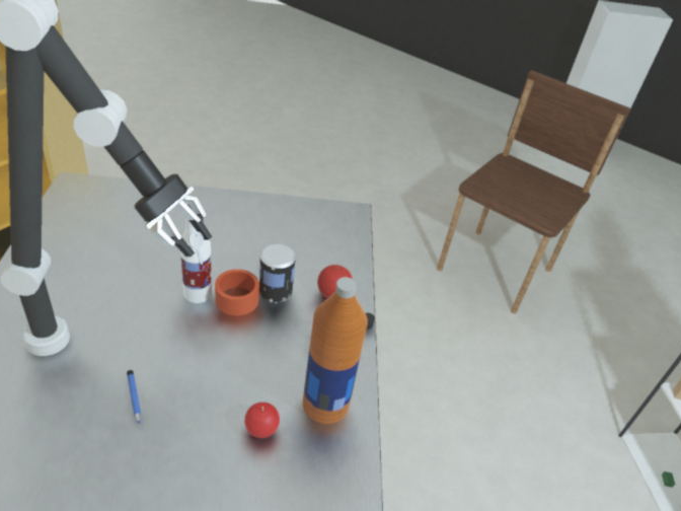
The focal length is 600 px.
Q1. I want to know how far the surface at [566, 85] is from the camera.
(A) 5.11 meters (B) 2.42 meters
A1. (B) 2.42 meters

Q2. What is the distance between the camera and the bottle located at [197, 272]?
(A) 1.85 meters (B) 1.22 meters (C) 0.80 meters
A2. (B) 1.22 meters

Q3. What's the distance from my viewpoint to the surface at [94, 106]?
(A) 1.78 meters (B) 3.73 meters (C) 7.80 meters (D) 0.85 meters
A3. (D) 0.85 meters

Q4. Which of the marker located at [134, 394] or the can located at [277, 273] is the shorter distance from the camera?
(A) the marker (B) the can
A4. (A) the marker

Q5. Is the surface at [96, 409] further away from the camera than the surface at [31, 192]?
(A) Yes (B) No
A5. (A) Yes

